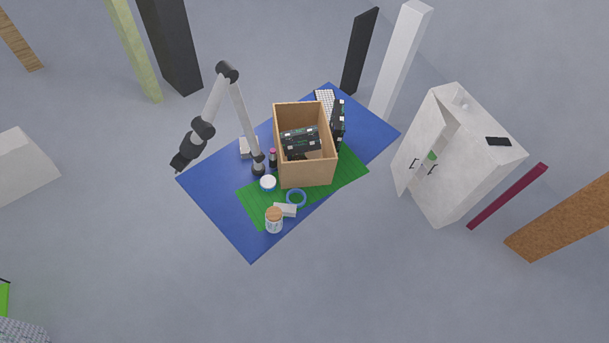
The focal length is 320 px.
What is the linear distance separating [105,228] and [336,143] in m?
1.80

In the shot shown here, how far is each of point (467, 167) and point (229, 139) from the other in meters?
1.89

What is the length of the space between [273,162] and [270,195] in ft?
0.55

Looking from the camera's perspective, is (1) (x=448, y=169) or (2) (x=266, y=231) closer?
(2) (x=266, y=231)

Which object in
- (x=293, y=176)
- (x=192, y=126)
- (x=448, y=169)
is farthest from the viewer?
(x=448, y=169)

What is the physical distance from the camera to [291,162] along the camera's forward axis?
1410 mm

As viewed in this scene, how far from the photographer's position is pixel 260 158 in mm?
1509

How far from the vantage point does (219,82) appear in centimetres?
101.7

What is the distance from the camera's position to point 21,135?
2.15 meters

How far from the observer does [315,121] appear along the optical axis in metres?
1.76

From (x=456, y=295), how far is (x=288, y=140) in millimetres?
1662

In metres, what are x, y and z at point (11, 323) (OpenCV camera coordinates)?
(-1.495, 0.776, 1.616)

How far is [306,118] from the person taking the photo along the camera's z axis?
1732mm

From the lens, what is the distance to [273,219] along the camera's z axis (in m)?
1.34

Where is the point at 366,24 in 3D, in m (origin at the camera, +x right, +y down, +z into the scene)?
(0.503, -1.189, 2.556)

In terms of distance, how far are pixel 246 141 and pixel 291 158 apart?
0.859 ft

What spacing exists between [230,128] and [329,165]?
1.63 meters

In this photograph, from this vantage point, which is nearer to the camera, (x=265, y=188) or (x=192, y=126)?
(x=192, y=126)

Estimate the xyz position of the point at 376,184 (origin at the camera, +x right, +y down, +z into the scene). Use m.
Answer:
(0.598, 0.105, 2.640)

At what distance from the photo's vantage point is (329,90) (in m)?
2.00

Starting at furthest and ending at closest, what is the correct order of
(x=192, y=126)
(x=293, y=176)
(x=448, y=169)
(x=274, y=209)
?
1. (x=448, y=169)
2. (x=293, y=176)
3. (x=274, y=209)
4. (x=192, y=126)

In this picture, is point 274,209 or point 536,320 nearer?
point 274,209

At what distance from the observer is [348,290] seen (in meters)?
2.14
